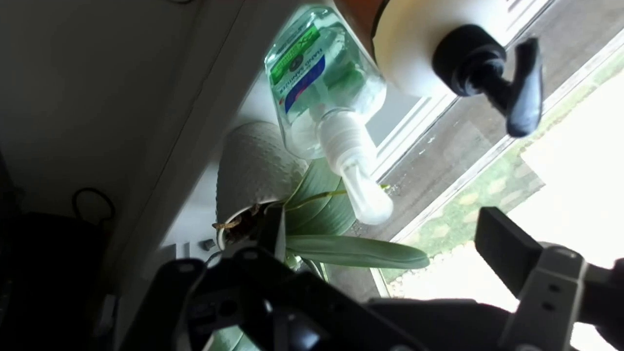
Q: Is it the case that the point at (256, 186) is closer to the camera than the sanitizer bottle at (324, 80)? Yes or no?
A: No
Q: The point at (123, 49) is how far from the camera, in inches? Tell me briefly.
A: The distance between the lens and the point at (123, 49) is 19.8 in.
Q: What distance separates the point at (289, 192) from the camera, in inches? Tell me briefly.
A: The point at (289, 192) has a depth from the camera of 10.2 in.
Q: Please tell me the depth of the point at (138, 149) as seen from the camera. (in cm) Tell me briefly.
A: The point at (138, 149) has a depth from the camera of 62.9 cm.
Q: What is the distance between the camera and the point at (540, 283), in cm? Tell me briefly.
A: The depth of the point at (540, 283) is 9.3 cm.
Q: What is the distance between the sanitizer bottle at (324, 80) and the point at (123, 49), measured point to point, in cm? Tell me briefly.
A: The sanitizer bottle at (324, 80) and the point at (123, 49) are 41.4 cm apart.
